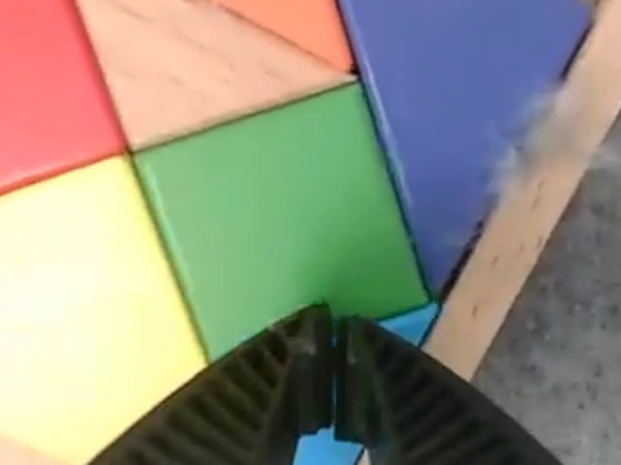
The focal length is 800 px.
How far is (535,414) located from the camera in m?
0.132

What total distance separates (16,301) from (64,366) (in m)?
0.013

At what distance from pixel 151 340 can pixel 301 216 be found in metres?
0.031

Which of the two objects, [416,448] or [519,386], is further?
[519,386]

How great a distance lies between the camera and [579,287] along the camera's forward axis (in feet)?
0.418

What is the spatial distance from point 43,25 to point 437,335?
0.076m

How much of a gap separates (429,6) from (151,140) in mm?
47

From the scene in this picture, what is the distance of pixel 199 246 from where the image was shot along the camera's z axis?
0.415 ft

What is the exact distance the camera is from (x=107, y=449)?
9.7cm

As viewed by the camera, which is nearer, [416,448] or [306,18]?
[416,448]

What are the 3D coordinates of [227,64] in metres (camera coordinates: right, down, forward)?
(-0.013, -0.025, 0.122)

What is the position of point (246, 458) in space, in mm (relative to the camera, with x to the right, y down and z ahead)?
(-7, 26, 96)

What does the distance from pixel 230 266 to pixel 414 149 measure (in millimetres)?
34

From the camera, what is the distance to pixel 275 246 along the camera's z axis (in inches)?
4.93

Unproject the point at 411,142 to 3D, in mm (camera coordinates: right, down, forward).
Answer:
(15, -14, 120)

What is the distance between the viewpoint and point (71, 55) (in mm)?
124

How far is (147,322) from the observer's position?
130 mm

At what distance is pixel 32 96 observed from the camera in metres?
0.126

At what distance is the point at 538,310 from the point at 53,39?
0.087m

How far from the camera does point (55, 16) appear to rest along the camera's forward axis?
0.406ft

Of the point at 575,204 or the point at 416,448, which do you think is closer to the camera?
the point at 416,448
